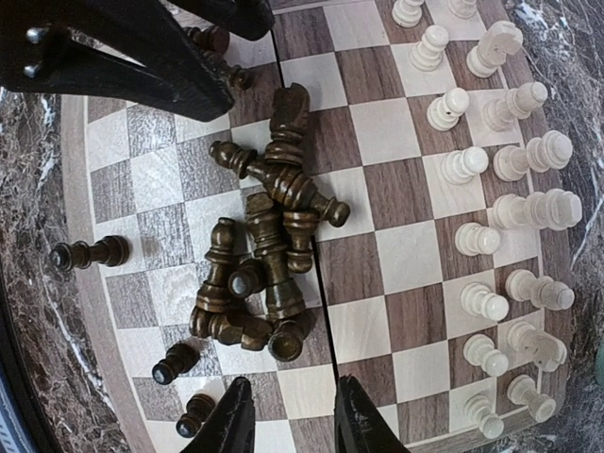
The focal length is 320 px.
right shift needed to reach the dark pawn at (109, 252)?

no

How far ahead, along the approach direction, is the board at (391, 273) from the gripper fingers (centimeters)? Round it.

6

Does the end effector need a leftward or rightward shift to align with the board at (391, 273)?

right

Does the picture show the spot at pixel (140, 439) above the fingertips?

no

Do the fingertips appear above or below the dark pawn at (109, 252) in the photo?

below

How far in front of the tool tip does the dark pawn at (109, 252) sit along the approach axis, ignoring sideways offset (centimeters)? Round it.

6

